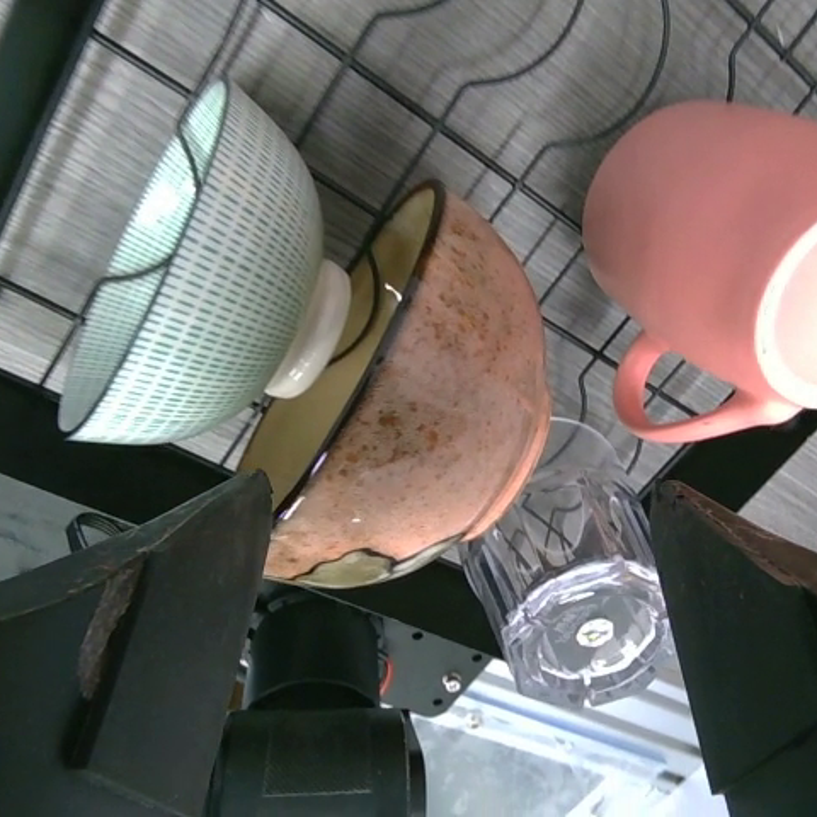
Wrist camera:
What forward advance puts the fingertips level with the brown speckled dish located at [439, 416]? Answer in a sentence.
To be level with the brown speckled dish, the gripper must still advance 0.015 m.
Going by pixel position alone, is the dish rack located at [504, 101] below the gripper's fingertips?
Nope.
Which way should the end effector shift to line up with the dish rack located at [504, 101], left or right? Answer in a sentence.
For alignment with the dish rack, the direction of travel is right.
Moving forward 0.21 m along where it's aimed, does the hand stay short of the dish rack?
Nope.
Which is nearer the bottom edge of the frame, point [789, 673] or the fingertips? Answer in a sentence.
Point [789, 673] is closer to the bottom edge than the fingertips.
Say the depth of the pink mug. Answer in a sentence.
The range from the camera to the pink mug is 0.157 m.
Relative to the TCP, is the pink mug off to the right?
Yep.
